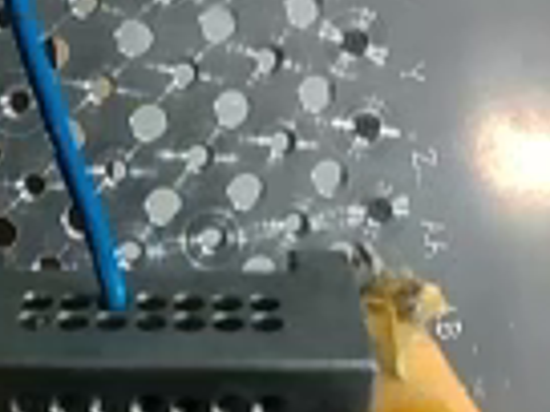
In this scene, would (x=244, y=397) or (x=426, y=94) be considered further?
(x=426, y=94)

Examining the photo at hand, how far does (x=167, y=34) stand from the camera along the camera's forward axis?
297 millimetres

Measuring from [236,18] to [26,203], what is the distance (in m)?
0.068

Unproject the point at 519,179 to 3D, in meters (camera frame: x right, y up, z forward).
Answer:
(0.060, 0.006, 0.311)

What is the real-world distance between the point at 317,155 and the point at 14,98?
0.250ft

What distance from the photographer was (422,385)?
0.120 m

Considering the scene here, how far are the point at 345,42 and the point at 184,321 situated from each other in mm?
193

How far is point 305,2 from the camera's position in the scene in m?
0.299

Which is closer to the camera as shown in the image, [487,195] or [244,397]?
[244,397]

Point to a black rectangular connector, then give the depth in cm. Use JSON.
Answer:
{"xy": [143, 341], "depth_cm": 11.4}

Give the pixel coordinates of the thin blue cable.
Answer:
[38,58]

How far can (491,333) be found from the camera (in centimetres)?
31.4

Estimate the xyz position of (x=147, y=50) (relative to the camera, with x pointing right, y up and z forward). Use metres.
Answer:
(-0.031, 0.038, 0.297)

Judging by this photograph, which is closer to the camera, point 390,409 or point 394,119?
point 390,409

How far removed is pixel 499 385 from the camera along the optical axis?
0.315 metres

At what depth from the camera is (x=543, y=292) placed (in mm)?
315

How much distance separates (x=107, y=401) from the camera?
0.112 m

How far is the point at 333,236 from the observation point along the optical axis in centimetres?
30.9

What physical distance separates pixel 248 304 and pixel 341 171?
0.617 ft
